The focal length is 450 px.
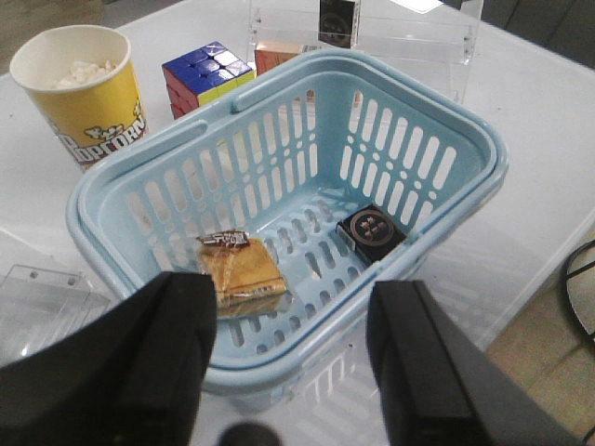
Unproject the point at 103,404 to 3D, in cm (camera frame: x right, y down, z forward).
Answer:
(-3.1, 3.2, 7.4)

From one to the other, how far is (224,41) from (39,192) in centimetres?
40.3

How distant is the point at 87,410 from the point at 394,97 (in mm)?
410

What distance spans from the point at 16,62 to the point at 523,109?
0.659 metres

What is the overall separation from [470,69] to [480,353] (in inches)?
29.40

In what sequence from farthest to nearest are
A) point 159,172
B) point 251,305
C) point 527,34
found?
point 527,34
point 251,305
point 159,172

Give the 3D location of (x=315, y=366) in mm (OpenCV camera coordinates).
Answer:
(17, 161, 448)

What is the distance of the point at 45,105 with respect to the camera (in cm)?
46.0

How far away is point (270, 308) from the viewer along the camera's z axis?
46.8cm

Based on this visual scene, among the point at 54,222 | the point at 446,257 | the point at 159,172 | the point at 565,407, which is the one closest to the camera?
the point at 159,172

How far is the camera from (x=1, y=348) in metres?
0.461

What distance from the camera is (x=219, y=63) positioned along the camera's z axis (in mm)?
613

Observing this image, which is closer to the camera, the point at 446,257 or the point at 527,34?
the point at 446,257

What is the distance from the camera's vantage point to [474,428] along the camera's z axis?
69 millimetres

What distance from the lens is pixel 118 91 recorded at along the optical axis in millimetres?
477

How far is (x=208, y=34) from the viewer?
0.822 m

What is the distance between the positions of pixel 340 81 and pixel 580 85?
46.7 cm

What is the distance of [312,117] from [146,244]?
22.4 centimetres

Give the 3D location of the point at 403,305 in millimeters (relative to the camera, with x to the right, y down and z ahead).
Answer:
(23, 23, 101)

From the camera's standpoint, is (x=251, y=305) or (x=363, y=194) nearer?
(x=251, y=305)

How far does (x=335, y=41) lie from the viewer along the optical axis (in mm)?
653

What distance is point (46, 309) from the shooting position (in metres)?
0.488

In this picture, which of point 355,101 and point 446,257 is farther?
point 446,257
